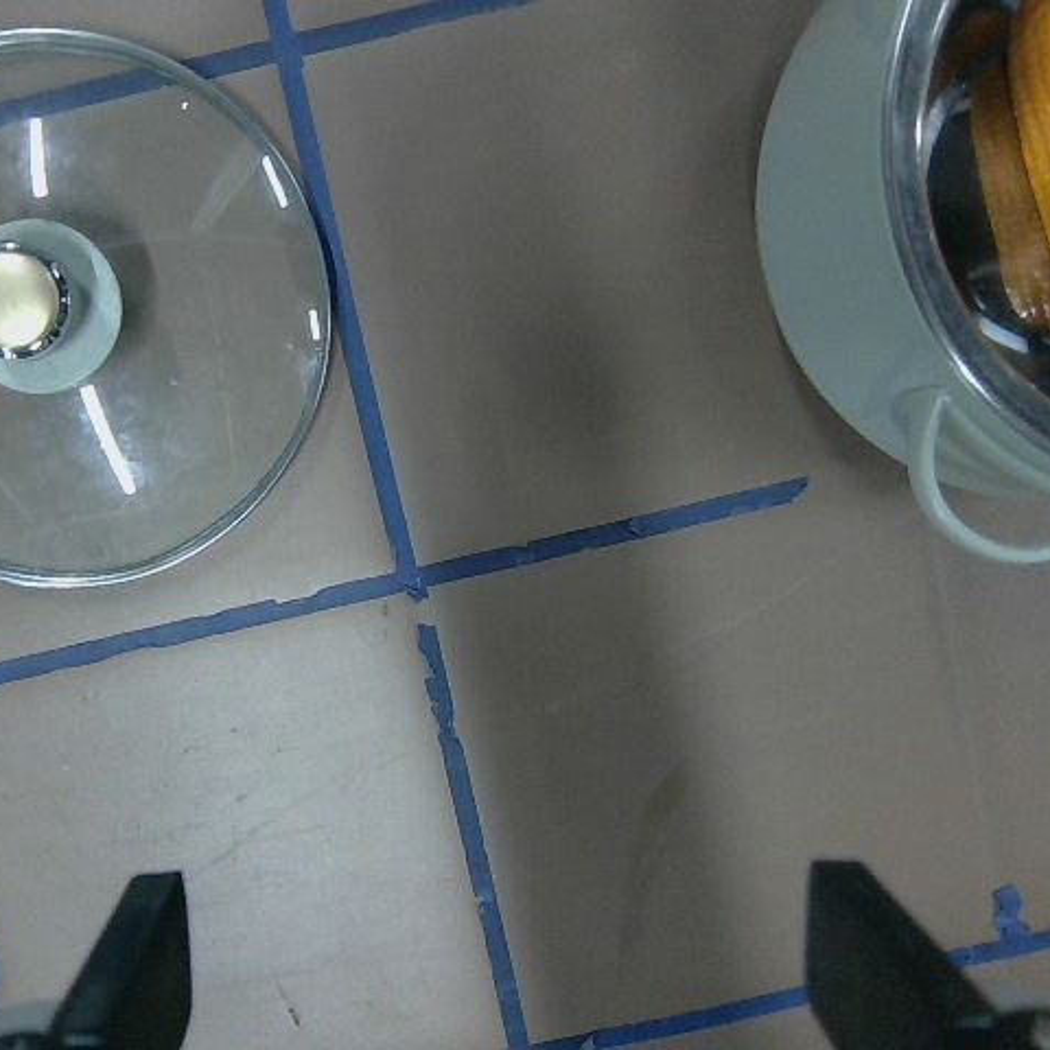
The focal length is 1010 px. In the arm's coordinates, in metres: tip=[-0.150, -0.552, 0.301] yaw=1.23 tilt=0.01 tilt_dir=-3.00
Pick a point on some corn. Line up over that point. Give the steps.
Corn: pixel (1033, 285)
Going straight down, the gripper lands at: (440, 590)
Offset right in the picture ≈ 0.232 m
Offset up in the picture ≈ 0.126 m
Picture right, in the arm's axes = (cos(yaw), sin(yaw)) = (cos(1.23), sin(1.23)) = (0.334, 0.942)
Picture up, in the arm's axes = (-sin(yaw), cos(yaw)) = (-0.942, 0.334)
Move = offset right × picture right + offset up × picture up = 0.232 × (0.334, 0.942) + 0.126 × (-0.942, 0.334) = (-0.041, 0.261) m
Goal = tip + move = (-0.150, -0.552) + (-0.041, 0.261) = (-0.191, -0.291) m
Distance to move = √((-0.041)² + 0.261²) = 0.264 m
Lined up before moving (within 0.02 m)? 0.264 ≥ 0.02, so no
